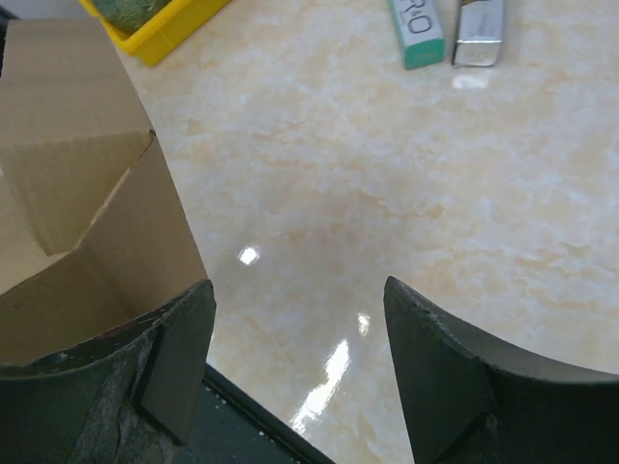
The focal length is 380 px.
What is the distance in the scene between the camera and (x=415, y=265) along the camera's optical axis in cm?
40.7

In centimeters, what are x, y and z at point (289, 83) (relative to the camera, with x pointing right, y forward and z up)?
(-2.7, 52.4, 21.0)

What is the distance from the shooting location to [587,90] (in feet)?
1.382

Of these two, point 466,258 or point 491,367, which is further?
point 466,258

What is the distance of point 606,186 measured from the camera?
15.17 inches

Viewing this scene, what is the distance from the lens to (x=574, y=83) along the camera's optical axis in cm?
42.7

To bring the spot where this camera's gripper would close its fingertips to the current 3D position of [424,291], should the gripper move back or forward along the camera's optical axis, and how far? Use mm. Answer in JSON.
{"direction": "forward", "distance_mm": 248}

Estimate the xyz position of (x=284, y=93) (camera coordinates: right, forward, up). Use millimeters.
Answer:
(-34, 521, 196)

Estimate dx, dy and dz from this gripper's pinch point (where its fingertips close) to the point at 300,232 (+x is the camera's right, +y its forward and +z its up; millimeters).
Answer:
(-7, 302, 23)

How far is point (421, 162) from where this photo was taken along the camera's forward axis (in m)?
0.441

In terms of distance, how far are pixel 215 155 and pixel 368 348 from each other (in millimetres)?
321

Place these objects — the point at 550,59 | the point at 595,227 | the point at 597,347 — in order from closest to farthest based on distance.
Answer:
the point at 597,347
the point at 595,227
the point at 550,59

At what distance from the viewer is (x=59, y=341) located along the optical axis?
12.8 cm

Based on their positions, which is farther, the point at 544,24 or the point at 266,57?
the point at 266,57

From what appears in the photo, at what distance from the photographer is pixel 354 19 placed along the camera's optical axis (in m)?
0.532

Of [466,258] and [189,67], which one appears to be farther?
[189,67]

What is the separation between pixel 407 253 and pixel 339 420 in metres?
0.186

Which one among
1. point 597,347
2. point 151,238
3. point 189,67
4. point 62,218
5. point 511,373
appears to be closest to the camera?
point 511,373

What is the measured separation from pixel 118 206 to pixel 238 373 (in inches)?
12.72

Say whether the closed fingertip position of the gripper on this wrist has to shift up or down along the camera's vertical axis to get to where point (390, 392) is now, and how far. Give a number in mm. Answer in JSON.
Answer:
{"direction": "down", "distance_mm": 137}

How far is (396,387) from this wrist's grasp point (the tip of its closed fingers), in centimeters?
27.6

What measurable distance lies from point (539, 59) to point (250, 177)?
0.377 m

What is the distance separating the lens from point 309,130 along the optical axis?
49.3 cm

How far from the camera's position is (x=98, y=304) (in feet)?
0.449

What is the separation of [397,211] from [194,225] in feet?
0.840

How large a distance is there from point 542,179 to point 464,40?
181 millimetres

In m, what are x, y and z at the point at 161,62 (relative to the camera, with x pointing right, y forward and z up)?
(-0.237, 0.599, 0.276)
